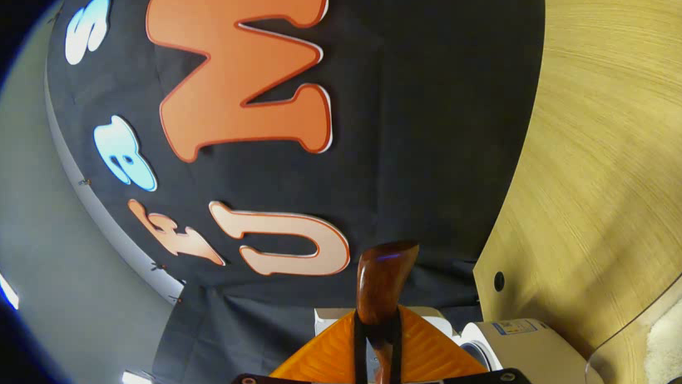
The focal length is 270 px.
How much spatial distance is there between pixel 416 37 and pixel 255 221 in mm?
520

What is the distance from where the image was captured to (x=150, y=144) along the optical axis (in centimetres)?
46.0

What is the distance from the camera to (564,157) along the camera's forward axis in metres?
0.334

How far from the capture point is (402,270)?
0.356 ft

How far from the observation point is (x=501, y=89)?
0.352m

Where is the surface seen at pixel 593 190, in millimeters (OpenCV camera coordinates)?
(378, -3, 264)

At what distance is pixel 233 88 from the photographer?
1.199 feet

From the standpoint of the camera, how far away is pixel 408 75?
1.154ft

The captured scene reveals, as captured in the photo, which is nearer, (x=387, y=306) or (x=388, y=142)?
(x=387, y=306)

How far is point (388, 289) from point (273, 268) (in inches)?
26.62

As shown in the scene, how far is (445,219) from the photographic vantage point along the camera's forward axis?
1.827 ft

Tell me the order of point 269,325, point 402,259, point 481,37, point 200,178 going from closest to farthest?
1. point 402,259
2. point 481,37
3. point 200,178
4. point 269,325

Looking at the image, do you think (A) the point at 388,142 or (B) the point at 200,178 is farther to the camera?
(B) the point at 200,178

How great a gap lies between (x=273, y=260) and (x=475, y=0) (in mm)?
785

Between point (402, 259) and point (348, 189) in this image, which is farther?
point (348, 189)

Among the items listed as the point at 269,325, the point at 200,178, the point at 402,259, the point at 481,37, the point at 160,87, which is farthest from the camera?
the point at 269,325

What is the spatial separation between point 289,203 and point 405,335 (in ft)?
1.483

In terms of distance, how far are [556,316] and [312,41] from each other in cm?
67.5

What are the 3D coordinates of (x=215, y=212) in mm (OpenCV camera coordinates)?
(-296, 55, 574)

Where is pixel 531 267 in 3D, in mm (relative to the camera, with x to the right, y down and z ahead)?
(407, 191, 446)

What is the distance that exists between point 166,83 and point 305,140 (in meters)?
0.291

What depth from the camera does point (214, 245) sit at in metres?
0.678

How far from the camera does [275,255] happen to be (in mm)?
669
